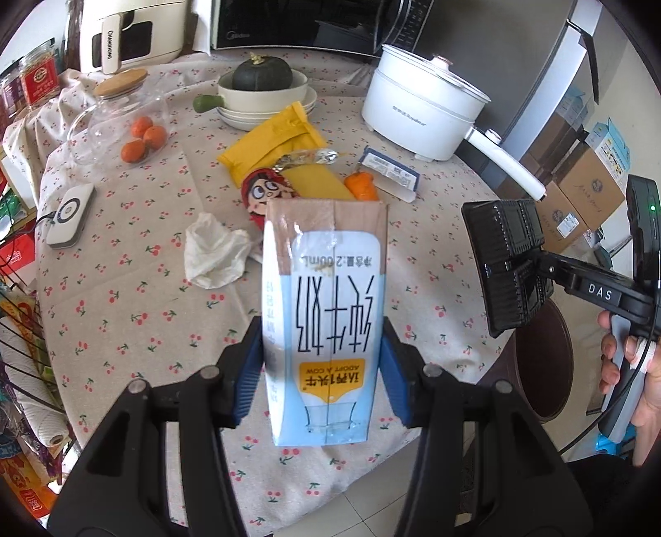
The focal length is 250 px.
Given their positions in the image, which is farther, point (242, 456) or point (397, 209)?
point (397, 209)

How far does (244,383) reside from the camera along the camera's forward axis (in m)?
0.077

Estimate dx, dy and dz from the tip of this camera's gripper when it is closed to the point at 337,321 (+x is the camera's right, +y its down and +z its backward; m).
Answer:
(0.007, -0.012, 0.037)

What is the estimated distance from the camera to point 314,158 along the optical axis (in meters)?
0.298

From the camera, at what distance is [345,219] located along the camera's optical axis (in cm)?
9.1

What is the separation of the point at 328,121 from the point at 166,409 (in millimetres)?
488

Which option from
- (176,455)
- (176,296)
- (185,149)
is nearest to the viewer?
(176,455)

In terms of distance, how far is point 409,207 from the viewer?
338 millimetres

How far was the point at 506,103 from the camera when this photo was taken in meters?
0.415

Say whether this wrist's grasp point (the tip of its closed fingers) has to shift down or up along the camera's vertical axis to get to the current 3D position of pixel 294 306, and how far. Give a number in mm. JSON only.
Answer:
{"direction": "up", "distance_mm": 18}

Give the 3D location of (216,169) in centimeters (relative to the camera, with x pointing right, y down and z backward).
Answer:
(-13.8, -12.0, -30.4)

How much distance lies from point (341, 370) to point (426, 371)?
0.035 m

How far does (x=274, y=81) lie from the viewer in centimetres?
31.8

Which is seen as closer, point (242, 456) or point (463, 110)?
point (242, 456)

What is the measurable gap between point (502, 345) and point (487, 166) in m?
0.525

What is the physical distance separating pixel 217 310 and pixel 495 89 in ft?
2.475

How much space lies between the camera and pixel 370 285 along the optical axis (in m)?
0.094

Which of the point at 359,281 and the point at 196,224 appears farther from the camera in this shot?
the point at 196,224

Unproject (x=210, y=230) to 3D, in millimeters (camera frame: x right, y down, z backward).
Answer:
(-108, -29, -234)

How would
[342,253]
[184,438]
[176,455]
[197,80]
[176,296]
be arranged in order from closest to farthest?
[184,438] → [342,253] → [176,455] → [176,296] → [197,80]

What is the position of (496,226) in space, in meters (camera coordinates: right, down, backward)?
(0.128, -0.024, -0.150)

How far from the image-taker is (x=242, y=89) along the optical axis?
1.047 ft

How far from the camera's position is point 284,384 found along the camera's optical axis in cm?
9.6

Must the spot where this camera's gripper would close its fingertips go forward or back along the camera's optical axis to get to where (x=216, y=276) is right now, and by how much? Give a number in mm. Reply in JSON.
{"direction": "forward", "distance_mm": 91}

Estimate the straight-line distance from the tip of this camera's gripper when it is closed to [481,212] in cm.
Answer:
14.0

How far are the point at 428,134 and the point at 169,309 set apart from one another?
1.519 feet

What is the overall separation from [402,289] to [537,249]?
0.153 m
